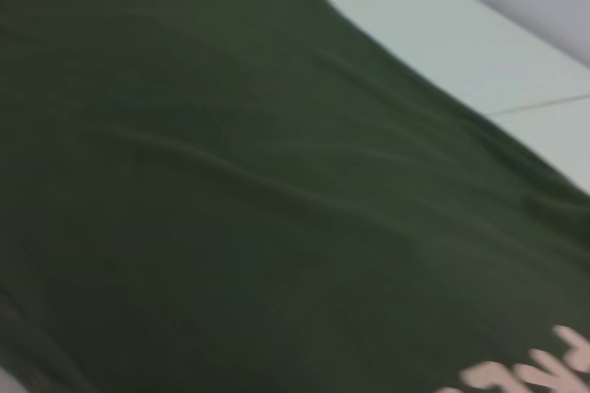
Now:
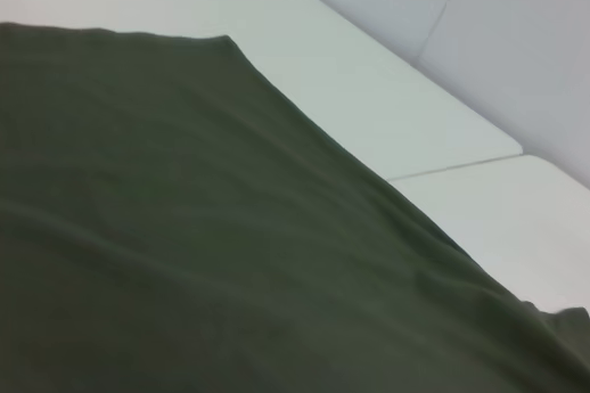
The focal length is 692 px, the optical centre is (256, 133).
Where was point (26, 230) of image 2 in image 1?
[172, 160]
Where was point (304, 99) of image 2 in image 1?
[395, 43]
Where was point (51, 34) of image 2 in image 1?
out of view
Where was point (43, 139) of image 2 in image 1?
[170, 82]
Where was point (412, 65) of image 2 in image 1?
[493, 8]
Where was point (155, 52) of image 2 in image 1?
[251, 3]
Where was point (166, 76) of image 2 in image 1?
[265, 25]
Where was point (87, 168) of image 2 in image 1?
[211, 107]
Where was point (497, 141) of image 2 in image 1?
[585, 79]
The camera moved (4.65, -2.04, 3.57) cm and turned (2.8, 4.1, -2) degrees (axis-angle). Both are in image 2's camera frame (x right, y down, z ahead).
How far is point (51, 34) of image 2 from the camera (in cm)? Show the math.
Match in image 1: out of view, so can't triangulate
Depth ≈ 63.4 cm
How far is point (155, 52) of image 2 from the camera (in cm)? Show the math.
Match in image 1: (251, 3)
Lens distortion: small
Corrected for the turn = (251, 3) rotated by (-2.8, -4.1, 2) degrees = (206, 36)
Shift in x = 206 − 155 = 51 px
Pixels from centre = 206 − 256 = -50 px
Depth = (focal length × move right − pixels from centre × move ahead) / shift = (692 × 4.65 − (-50) × 3.57) / 51 = (3217.8 − (-178.5)) / 51 = 3396.3 / 51 = 66.6 cm
